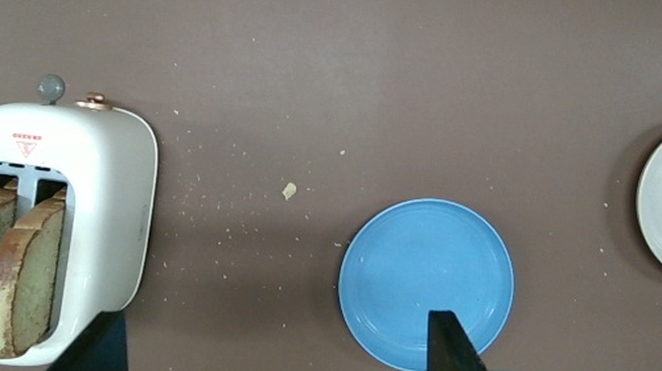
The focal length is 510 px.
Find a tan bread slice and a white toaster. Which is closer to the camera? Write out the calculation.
Tan bread slice: pixel (20, 295), depth ≈ 36.6 cm
White toaster: pixel (90, 148), depth ≈ 42.8 cm
Compare the depths: 36.6 < 42.8
Answer: tan bread slice
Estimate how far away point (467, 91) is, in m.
0.60
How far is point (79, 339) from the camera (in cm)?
13.0
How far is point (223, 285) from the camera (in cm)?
59.0
